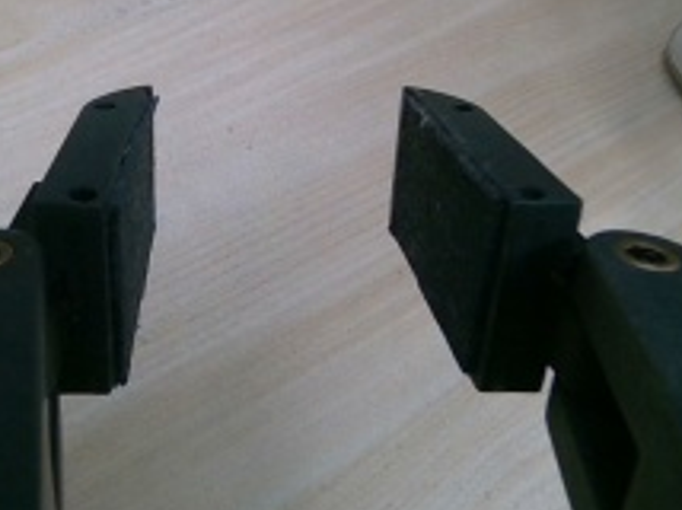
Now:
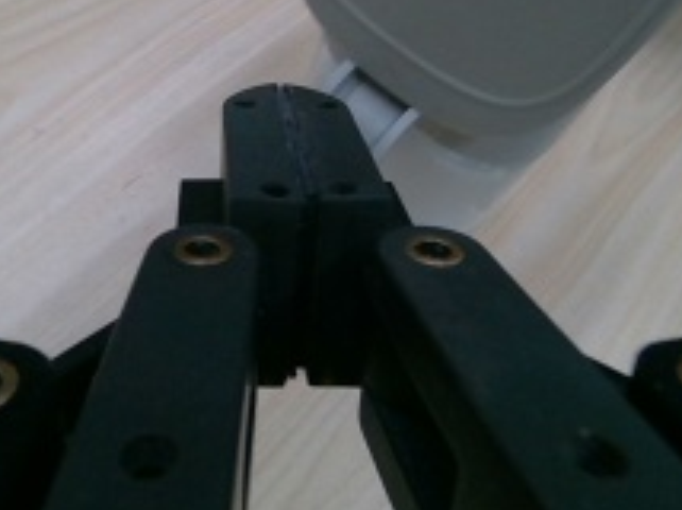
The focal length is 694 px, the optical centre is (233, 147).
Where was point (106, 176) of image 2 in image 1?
[479, 22]
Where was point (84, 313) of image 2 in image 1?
hidden
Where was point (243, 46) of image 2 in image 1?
out of view
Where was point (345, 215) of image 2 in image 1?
on the gripper
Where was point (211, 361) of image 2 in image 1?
on the gripper
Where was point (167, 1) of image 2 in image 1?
out of view
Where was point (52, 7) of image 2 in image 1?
out of view
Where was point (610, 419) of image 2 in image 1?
on the gripper
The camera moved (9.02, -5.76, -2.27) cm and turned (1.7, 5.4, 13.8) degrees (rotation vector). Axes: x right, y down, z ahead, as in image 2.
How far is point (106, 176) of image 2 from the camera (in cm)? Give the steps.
In image 1: (479, 22)
Lens distortion: small
Corrected for the turn = (479, 22) rotated by (-1.7, -5.4, -13.8) degrees = (374, 0)
Disparity in x = 374 - 106 = 268 px
Pixels from centre = 374 - 233 = 141 px
Depth = (focal length * move right - pixels from centre * move ahead) / disparity = (694 * 9.02 - 141 * (-2.27)) / 268 = (6259.88 - (-320.07)) / 268 = 6579.95 / 268 = 24.6 cm
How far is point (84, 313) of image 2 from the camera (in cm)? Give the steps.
In image 1: hidden, so can't triangulate
Depth ~ 21.5 cm
